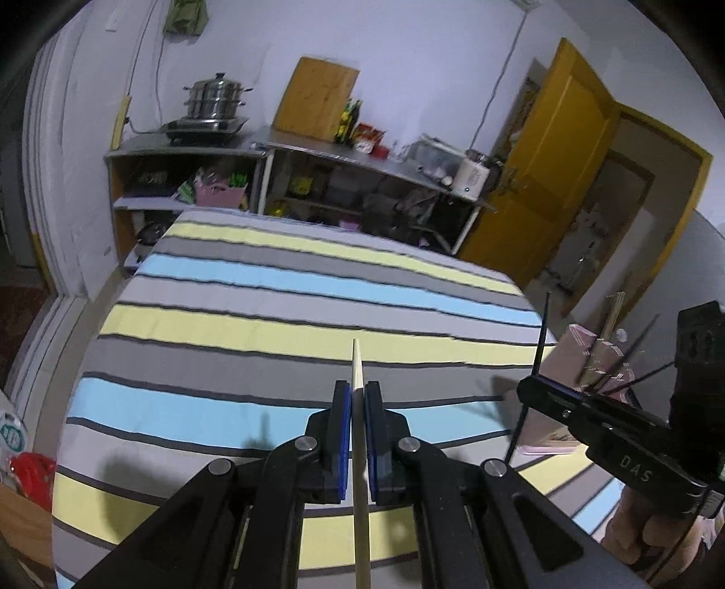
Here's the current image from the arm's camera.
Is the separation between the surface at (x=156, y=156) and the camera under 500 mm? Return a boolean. False
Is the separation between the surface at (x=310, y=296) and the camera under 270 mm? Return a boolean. False
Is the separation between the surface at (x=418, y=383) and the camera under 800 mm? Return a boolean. True
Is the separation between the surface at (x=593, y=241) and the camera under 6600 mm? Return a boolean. True
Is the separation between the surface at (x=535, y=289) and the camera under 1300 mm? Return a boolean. False
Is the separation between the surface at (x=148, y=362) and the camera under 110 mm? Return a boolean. False
